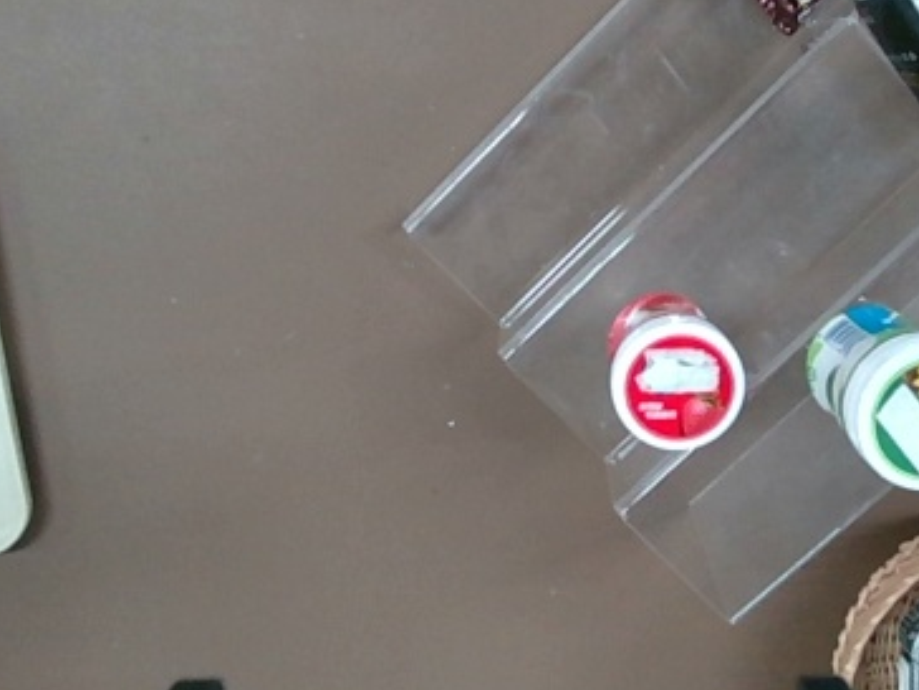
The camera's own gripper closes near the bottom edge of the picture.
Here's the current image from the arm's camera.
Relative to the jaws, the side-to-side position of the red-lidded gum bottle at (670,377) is 4.6cm right.
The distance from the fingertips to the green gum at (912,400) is 22.4cm.
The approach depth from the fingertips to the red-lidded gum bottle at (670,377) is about 24.7cm.
